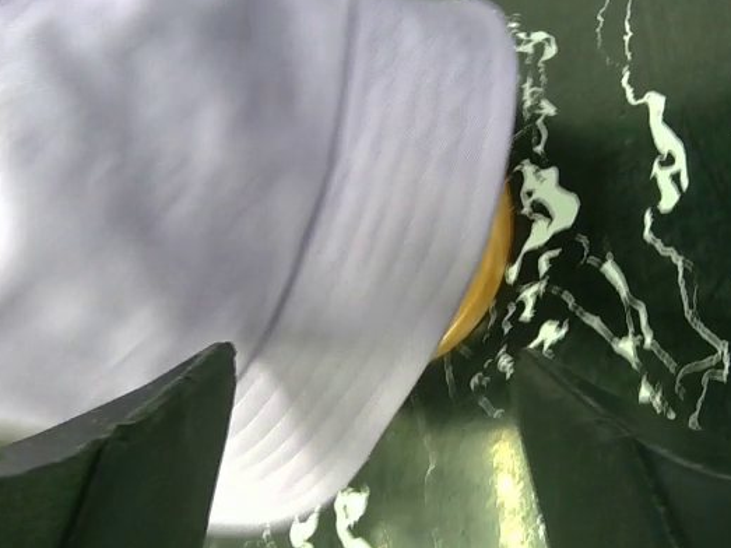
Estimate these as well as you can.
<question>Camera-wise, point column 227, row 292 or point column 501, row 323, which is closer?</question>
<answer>Should be point column 227, row 292.</answer>
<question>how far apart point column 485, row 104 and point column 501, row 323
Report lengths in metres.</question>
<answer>Approximately 0.142 m.</answer>
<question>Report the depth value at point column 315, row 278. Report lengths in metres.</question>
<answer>It's roughly 0.152 m from the lens.</answer>
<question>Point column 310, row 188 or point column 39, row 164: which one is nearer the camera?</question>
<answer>Point column 39, row 164 sits closer.</answer>
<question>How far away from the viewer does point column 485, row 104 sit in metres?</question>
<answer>Approximately 0.150 m.</answer>
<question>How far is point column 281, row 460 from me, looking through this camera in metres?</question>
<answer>The camera is 0.178 m from point column 281, row 460.</answer>
